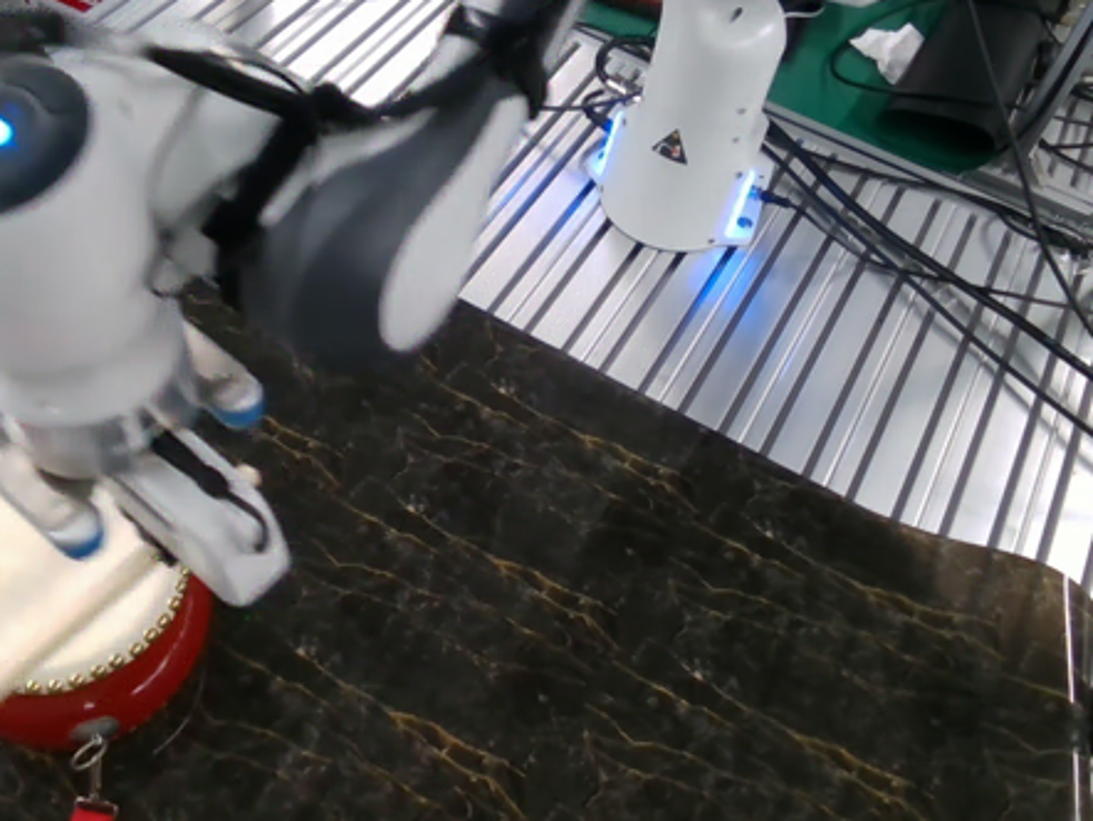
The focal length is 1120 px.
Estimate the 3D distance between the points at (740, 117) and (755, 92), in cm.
2.7
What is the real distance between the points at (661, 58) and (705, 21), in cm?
6.7
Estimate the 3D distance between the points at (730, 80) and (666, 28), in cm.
7.4
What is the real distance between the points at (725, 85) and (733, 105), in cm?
2.5
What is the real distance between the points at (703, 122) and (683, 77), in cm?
4.7
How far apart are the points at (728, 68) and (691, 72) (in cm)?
3.3
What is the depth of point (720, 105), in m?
0.999
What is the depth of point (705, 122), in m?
1.015
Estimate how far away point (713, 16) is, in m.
0.947
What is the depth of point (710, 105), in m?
0.999
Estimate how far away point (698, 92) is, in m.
0.993
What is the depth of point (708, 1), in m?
0.942
